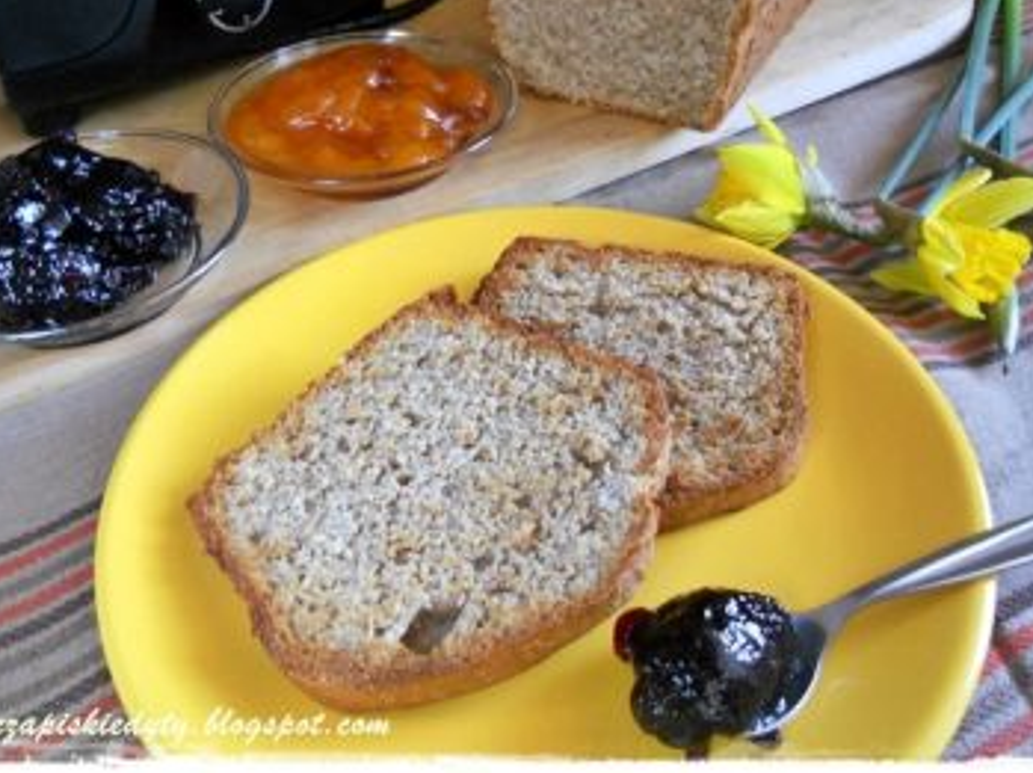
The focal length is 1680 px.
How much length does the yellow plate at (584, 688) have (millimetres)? 204
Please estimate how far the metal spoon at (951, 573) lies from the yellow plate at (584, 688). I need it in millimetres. 85
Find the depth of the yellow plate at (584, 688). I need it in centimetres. 37.4
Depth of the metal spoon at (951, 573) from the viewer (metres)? 0.371
